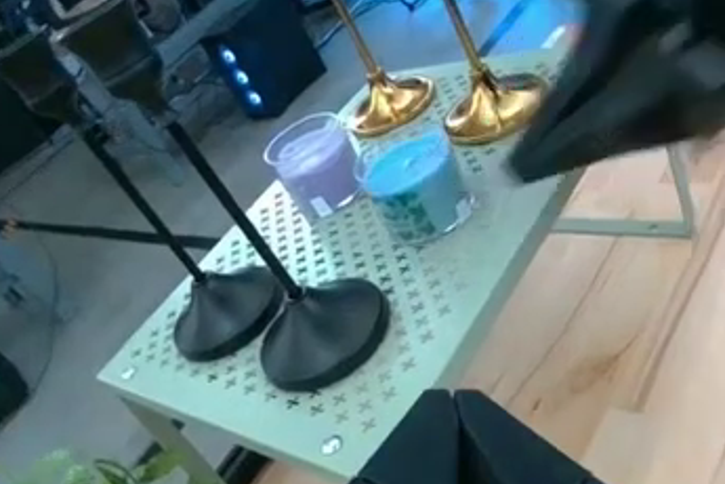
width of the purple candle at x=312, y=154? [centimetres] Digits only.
4.7
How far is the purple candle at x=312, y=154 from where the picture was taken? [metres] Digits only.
0.415
